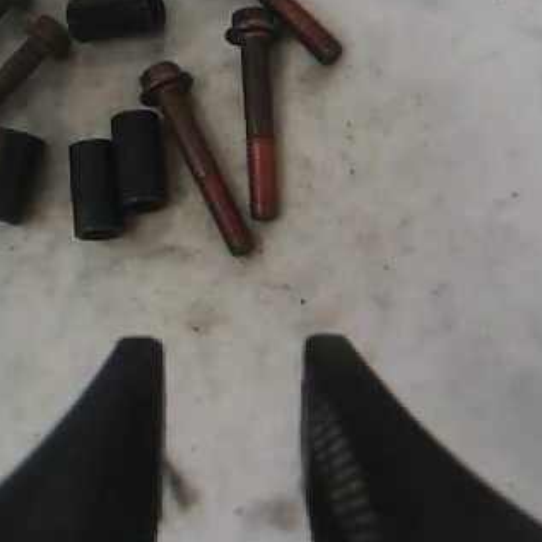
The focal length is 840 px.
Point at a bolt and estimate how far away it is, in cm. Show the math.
Pixel: (166, 86)
Edge pixels: (152, 65), (254, 238)
Span in the image = √((254 - 152)² + (238 - 65)²) = 201 px
True span ≈ 7.1 cm
Depth = focal length · true span / span in the image = 840 · 7.1 / 201 = 29.7 cm
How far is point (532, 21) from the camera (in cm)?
27.4
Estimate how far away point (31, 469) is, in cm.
8.2
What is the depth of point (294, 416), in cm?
26.8
